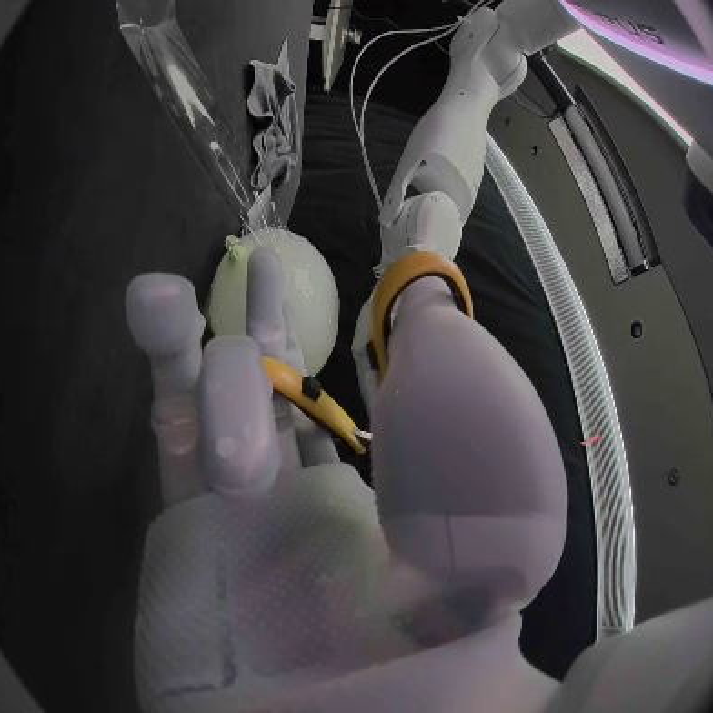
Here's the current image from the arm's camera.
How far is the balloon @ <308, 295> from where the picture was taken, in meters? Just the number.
0.24
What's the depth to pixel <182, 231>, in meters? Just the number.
0.19
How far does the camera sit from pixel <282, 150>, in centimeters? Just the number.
41
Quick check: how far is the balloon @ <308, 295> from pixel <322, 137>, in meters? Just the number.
1.66
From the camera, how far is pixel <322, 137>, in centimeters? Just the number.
142
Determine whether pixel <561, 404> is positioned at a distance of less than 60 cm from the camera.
No
